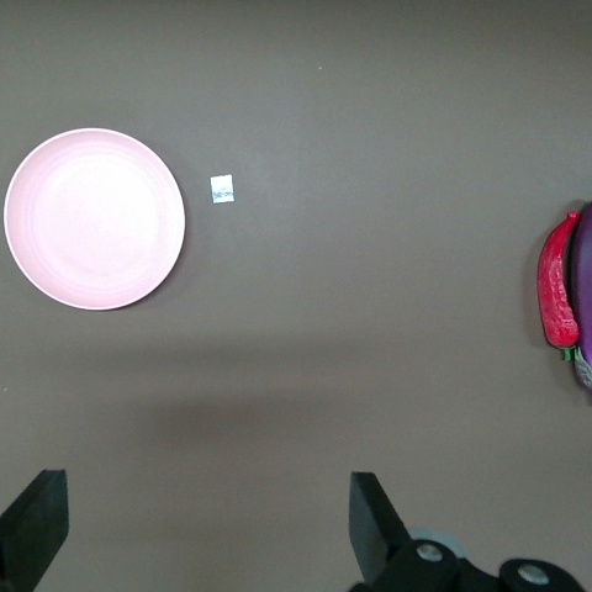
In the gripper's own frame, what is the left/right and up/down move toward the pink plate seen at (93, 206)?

Left by 15.8 centimeters, then up by 13.6 centimeters.

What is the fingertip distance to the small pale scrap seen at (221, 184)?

About 43.1 centimeters.

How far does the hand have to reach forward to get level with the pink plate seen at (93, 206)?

About 38.9 centimeters.

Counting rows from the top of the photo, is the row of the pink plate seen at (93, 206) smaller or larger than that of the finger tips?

Smaller.

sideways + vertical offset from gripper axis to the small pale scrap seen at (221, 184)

Left by 1.3 centimeters, then up by 16.2 centimeters.

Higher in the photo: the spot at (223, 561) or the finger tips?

The finger tips.

